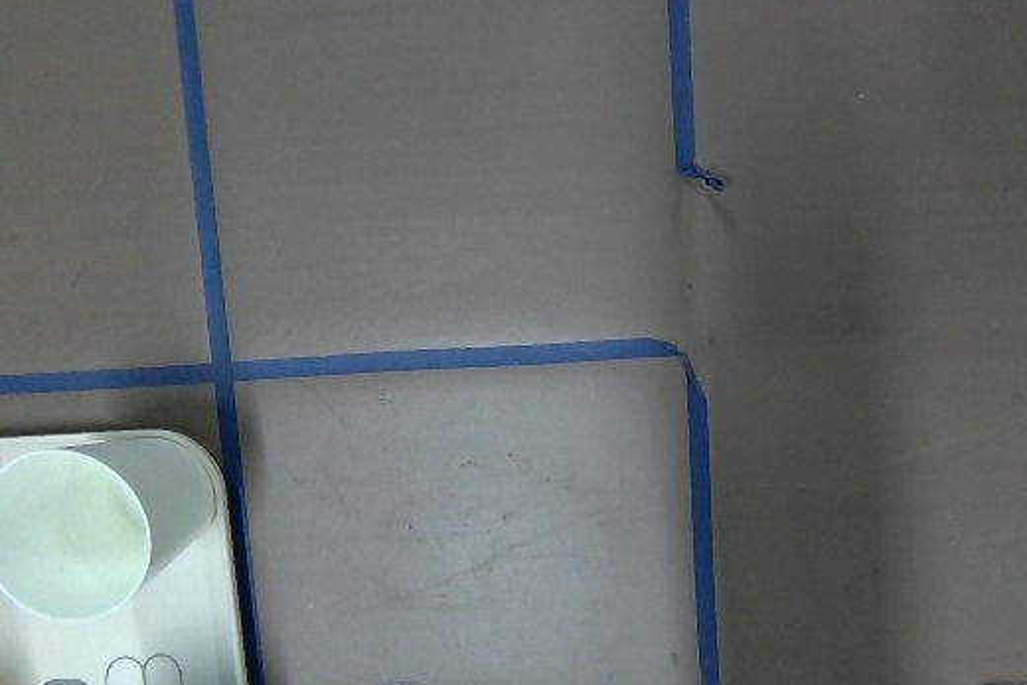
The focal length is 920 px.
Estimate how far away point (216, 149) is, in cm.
45.2
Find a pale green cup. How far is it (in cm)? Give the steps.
Pixel: (70, 532)
Endpoints: (107, 443), (107, 612)
Size in the image = 612 − 443 = 169 px
Actual size ≈ 7.6 cm
Depth = focal length × actual size / size in the image = 920 × 7.6 / 169 = 41.4 cm
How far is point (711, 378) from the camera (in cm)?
45.9
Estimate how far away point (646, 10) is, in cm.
43.9
